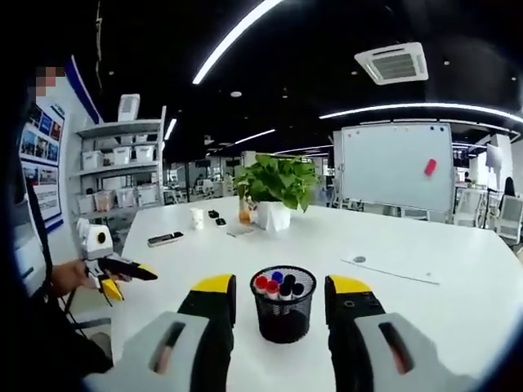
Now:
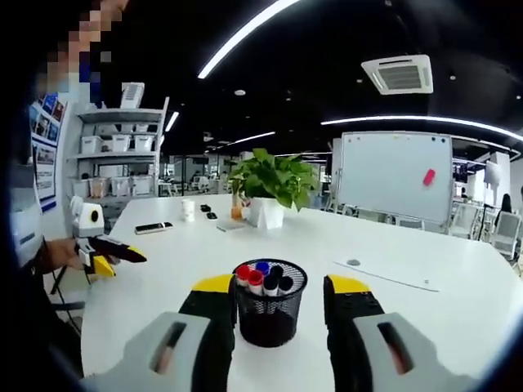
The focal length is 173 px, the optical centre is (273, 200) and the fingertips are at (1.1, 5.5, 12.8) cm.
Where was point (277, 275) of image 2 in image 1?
[290, 282]
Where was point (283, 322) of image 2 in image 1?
[297, 321]
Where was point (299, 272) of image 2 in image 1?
[309, 276]
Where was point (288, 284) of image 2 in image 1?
[300, 289]
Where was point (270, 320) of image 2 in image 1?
[286, 319]
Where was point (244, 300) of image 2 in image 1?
[263, 305]
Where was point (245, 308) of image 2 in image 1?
[263, 310]
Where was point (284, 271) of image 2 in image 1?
[296, 278]
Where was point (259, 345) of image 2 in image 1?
[276, 341]
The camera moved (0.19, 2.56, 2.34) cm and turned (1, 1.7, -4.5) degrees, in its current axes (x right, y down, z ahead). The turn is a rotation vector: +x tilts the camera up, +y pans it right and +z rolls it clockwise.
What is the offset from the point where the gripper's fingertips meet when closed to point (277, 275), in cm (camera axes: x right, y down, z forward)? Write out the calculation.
In image 1: (290, 282)
Lens distortion: too large to triangulate
Estimated depth ≈ 15.1 cm
Right of the camera ≈ 0.4 cm
Down from the camera ≈ 7.0 cm
From the fingertips = (right, down, depth) - fingertips = (0.4, 7.0, 15.1) - (1.1, 5.5, 12.8) = (-0.7, 1.5, 2.3) cm
If I closed now, would that point be between the fingertips? no
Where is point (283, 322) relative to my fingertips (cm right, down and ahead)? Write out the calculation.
In image 1: (297, 321)
Lens distortion: too large to triangulate
Estimated depth ≈ 16.3 cm
Right of the camera ≈ 1.1 cm
Down from the camera ≈ 14.2 cm
From the fingertips = (right, down, depth) - fingertips = (1.1, 14.2, 16.3) - (1.1, 5.5, 12.8) = (0.0, 8.7, 3.5) cm
If I closed now, would that point be between the fingertips? no
